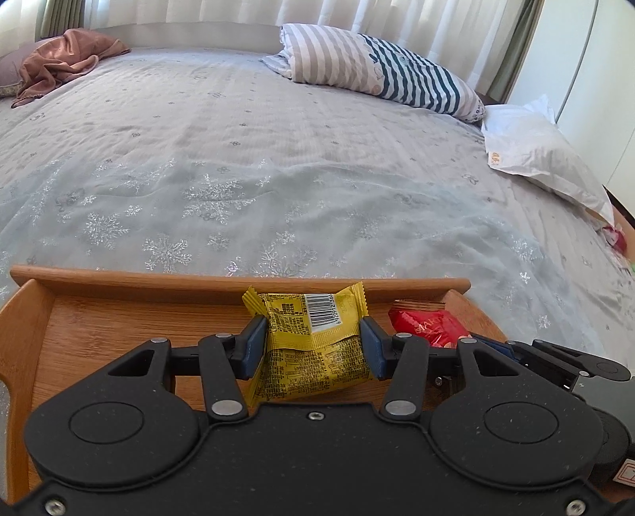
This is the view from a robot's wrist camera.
The distance between the lens and the point at column 202, row 402 is 13.3 cm.
The z-distance from the camera to the point at column 503, row 189 is 57.4 cm.
The distance from the camera to the point at column 514, row 81 is 117.0 cm.
Measured in 3D, the distance from the point at column 236, row 159 to the point at column 484, row 98 is 166.6 cm.
Going straight from the point at column 276, row 260 to the point at column 503, row 189 covers 58.9 cm.
